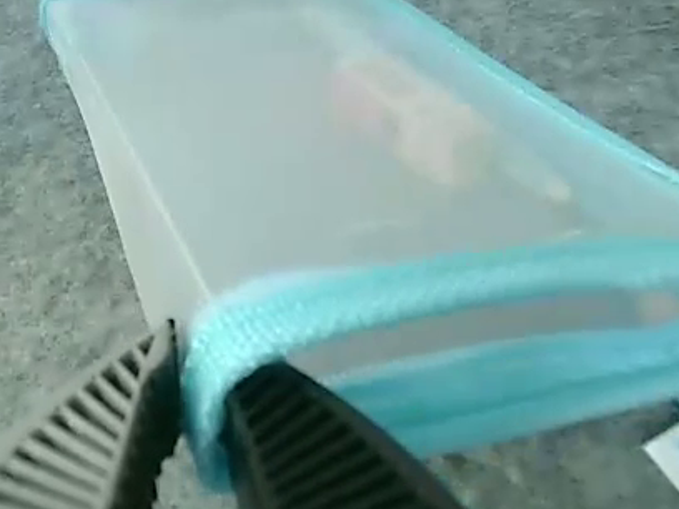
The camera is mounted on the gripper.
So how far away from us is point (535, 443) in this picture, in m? The camera is 0.200 meters from point (535, 443).
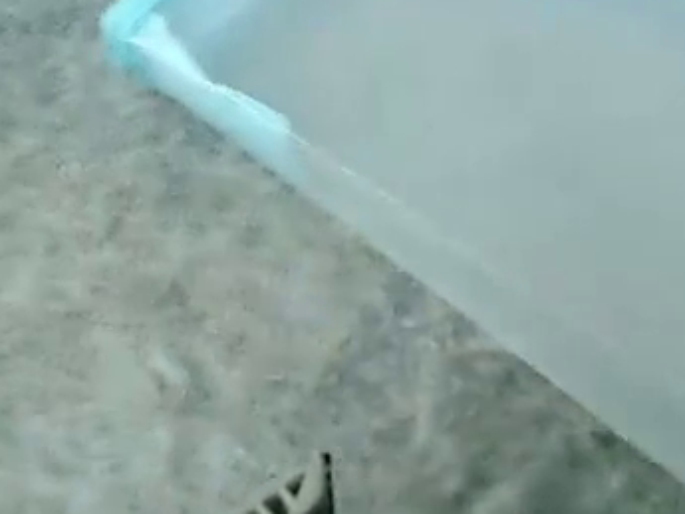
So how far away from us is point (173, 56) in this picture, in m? The camera is 0.258 meters from point (173, 56).
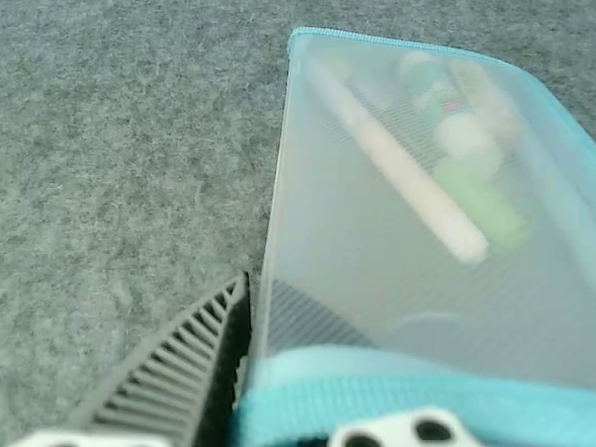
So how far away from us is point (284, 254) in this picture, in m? The camera is 0.175 meters from point (284, 254).
